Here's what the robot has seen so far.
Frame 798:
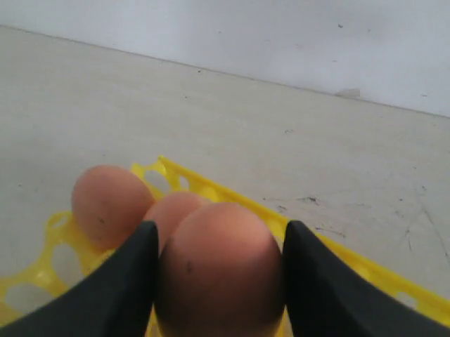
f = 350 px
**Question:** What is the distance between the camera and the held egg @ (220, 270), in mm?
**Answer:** About 93 mm from the camera.

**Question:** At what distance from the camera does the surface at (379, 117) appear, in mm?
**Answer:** Close to 288 mm.

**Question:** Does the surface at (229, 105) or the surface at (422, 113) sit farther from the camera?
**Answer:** The surface at (229, 105) is deeper.

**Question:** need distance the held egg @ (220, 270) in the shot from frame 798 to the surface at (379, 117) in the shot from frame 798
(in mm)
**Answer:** Close to 242 mm.

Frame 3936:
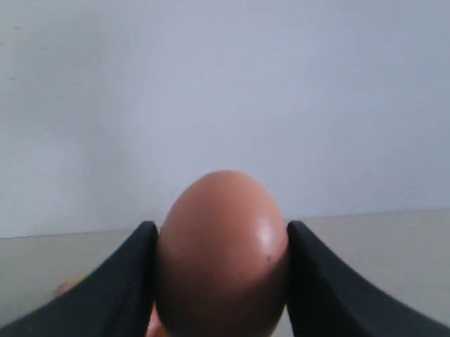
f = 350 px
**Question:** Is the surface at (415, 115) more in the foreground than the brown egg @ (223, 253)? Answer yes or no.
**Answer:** No.

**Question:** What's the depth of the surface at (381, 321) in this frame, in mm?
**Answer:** Looks like 66 mm.

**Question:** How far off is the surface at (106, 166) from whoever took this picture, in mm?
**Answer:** About 563 mm.

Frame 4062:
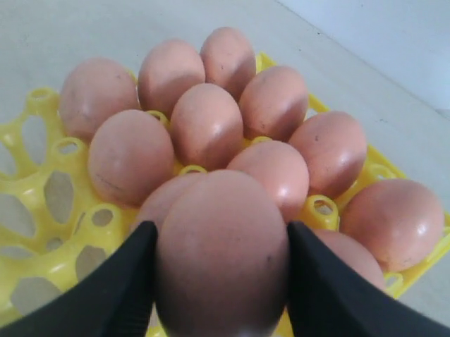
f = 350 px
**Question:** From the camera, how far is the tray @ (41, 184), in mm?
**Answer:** It's roughly 182 mm from the lens.

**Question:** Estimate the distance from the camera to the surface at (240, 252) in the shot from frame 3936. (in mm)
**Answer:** The camera is 91 mm from the surface at (240, 252) in the shot from frame 3936.

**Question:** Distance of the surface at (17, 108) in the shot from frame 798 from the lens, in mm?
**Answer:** Looks like 388 mm.

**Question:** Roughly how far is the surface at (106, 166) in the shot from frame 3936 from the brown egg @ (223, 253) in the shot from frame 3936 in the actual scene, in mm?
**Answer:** Just about 510 mm.

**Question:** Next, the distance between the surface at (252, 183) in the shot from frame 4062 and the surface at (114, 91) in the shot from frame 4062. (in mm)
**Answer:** It's about 113 mm.

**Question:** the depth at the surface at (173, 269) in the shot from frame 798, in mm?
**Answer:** Depth: 98 mm.

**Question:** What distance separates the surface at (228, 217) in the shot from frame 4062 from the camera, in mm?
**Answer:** About 97 mm.

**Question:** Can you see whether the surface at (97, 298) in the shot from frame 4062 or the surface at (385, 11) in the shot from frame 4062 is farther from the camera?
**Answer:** It's the surface at (385, 11) in the shot from frame 4062.

